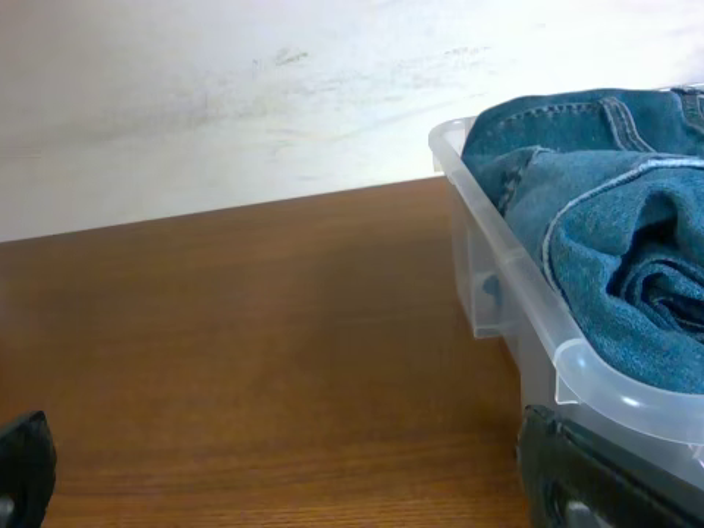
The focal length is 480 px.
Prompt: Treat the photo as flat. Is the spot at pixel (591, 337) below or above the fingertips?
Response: above

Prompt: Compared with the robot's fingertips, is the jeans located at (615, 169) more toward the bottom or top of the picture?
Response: top

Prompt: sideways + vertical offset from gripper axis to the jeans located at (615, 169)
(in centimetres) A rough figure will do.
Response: 12 centimetres to the right, 3 centimetres up

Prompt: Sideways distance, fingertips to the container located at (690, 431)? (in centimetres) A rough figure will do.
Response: 11 centimetres to the right

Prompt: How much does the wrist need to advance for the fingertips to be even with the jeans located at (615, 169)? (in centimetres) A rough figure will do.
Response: 10 centimetres

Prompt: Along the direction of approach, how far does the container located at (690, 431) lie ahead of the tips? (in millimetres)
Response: 22 millimetres

